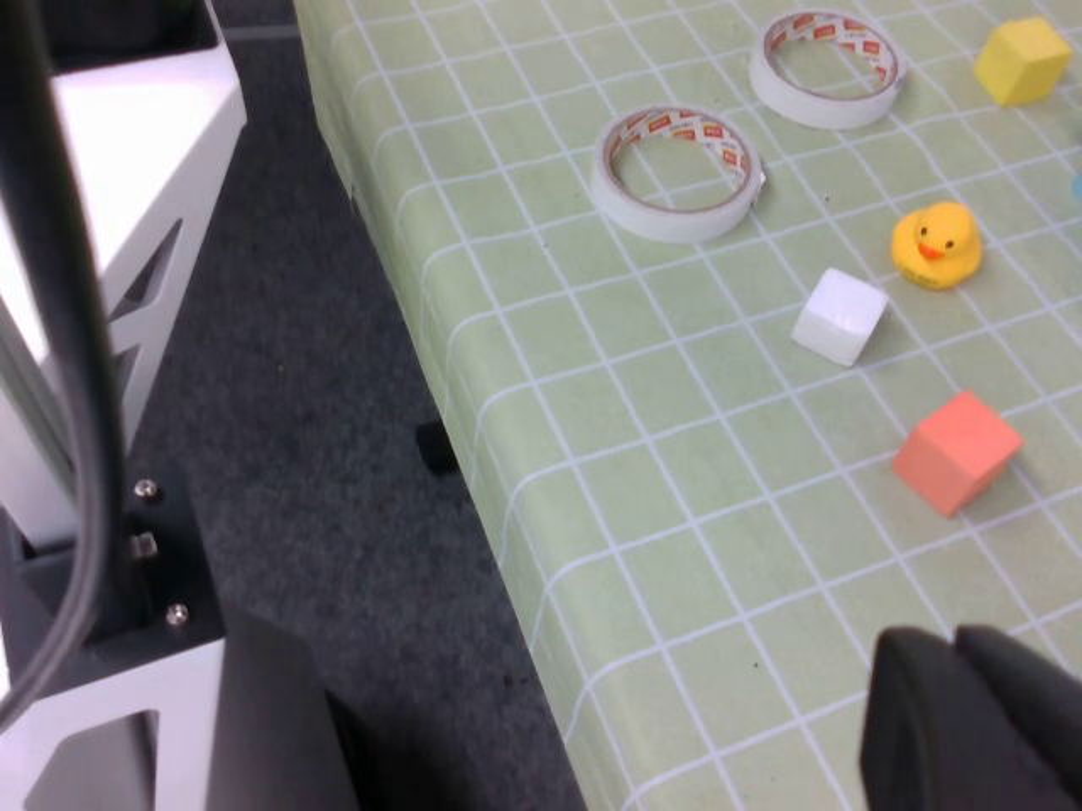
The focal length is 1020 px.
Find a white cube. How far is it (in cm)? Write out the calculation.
Location: (842, 311)
Endpoints: (820, 353), (858, 281)
Size in pixels = sqrt((858 - 820)^2 + (353 - 281)^2) = 81 px
True size: about 4.0 cm
Depth = focal length * true size / size in pixels = 1020 * 4.0 / 81 = 50.4 cm
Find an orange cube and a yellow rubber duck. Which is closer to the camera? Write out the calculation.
Orange cube: pixel (964, 446), depth: about 46.1 cm
Yellow rubber duck: pixel (937, 249), depth: about 53.2 cm
Compare the depths: 46.1 < 53.2
Closer: orange cube
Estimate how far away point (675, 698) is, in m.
0.430
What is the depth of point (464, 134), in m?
0.602
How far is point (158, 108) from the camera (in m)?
0.538
